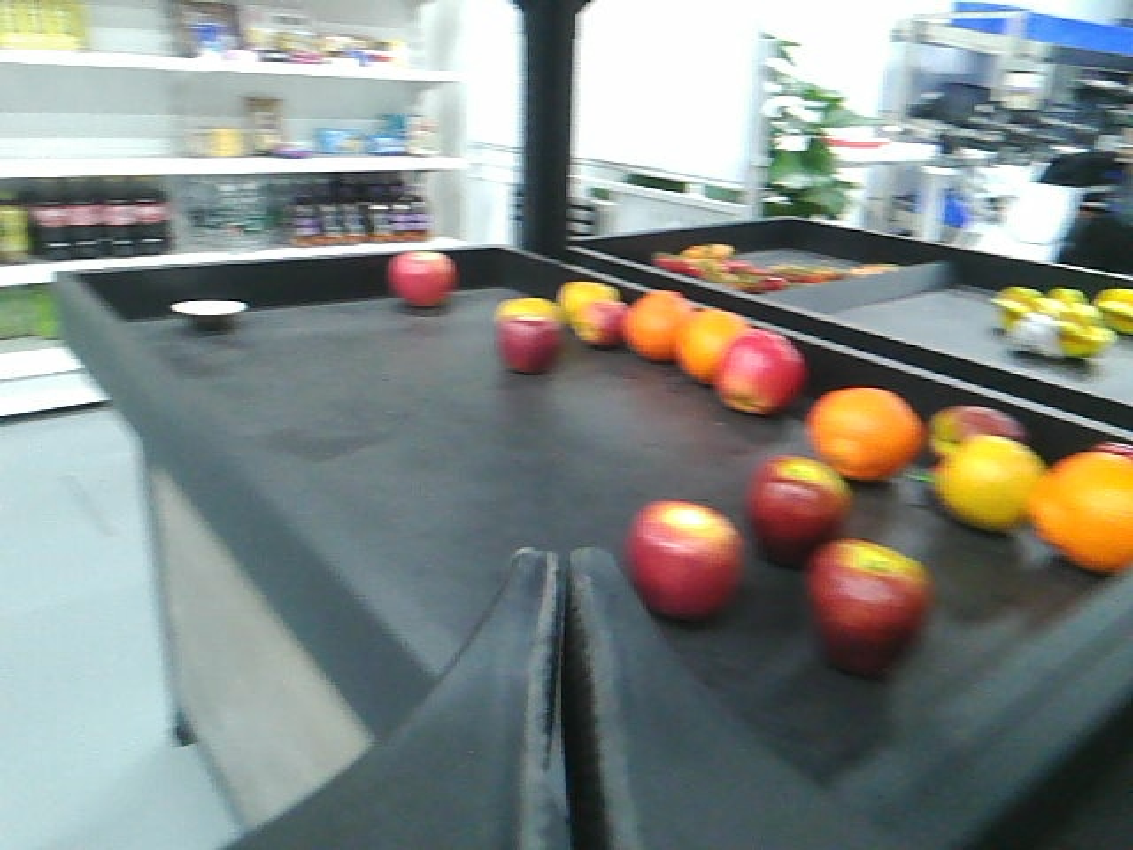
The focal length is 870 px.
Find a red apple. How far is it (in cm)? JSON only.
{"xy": [682, 544], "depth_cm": 58.3}
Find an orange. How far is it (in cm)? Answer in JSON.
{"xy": [863, 429], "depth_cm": 82.2}
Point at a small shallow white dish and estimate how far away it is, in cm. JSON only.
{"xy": [206, 314], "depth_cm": 117.7}
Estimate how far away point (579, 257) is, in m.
1.565
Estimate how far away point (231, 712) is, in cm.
111.9
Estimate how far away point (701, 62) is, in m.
2.032
